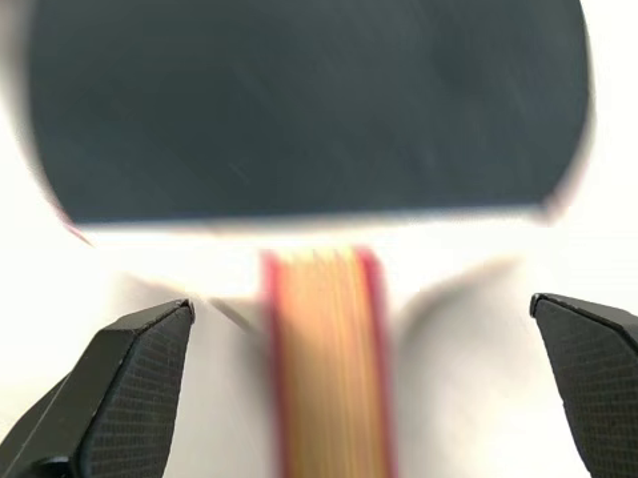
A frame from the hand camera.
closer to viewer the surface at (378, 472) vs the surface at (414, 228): surface at (378, 472)
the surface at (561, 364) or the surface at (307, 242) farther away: surface at (307, 242)
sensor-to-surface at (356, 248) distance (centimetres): 12.3
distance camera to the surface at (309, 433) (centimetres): 9.9
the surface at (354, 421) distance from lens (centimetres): 10.1
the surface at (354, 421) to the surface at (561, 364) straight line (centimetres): 4.0
